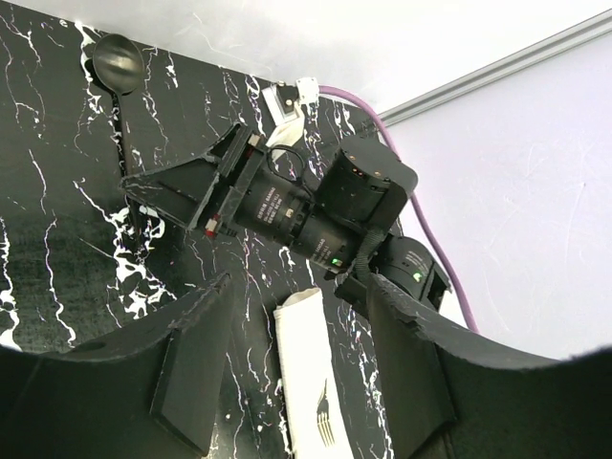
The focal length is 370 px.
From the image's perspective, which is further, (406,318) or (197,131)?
(197,131)

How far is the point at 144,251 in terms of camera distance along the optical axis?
358 millimetres

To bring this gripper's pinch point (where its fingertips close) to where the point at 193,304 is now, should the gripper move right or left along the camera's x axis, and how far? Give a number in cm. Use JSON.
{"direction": "left", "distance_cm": 3.0}

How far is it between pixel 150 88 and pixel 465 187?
634 millimetres

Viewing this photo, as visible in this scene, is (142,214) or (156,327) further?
(142,214)

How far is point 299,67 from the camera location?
55.4cm

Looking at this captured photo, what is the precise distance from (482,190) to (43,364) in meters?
0.83

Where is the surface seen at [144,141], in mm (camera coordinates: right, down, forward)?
(-168, -95, 383)

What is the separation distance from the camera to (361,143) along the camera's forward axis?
29.6 centimetres

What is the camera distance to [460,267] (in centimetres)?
80.4

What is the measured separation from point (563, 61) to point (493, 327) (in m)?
0.52

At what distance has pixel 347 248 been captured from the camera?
1.064 ft

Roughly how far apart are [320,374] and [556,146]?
595mm

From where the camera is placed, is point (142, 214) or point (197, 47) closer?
point (142, 214)

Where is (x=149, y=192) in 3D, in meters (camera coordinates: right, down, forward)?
(-0.136, -0.035, 0.321)

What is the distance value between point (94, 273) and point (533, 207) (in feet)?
2.43

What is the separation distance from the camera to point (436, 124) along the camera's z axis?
80.2cm

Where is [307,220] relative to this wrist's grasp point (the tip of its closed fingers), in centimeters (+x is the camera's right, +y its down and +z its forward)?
(0.2, -3.0, 17.4)

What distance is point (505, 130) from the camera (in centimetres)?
72.6

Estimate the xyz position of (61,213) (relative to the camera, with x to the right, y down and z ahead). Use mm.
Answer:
(-206, -16, 309)

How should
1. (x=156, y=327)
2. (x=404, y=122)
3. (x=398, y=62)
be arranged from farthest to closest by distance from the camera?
(x=404, y=122), (x=398, y=62), (x=156, y=327)

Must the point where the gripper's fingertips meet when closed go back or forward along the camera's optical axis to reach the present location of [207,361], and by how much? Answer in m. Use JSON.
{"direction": "back", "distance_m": 0.040}

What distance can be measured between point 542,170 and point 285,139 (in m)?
0.58

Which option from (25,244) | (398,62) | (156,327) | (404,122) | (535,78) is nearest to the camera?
(156,327)

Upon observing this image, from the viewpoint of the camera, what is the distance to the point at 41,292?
28.7cm

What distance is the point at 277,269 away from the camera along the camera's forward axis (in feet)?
1.62

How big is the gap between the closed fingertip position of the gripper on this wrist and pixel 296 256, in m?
0.38
